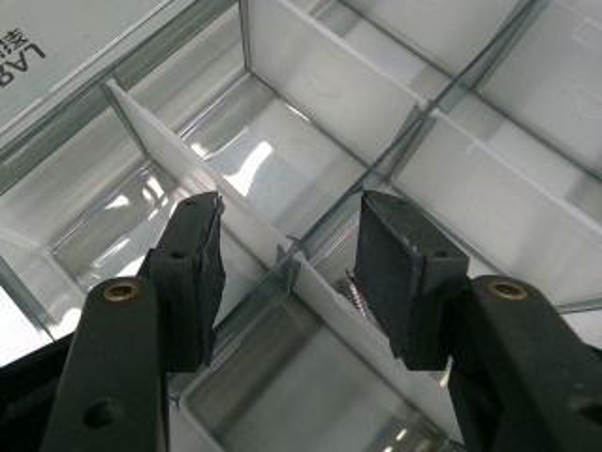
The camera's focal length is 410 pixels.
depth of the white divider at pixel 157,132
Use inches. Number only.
4.0
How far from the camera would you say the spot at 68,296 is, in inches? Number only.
4.7
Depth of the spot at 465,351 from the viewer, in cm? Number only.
7.0
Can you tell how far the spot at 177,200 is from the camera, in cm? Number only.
13.3
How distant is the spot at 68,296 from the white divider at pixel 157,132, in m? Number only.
0.060
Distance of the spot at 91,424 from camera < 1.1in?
no
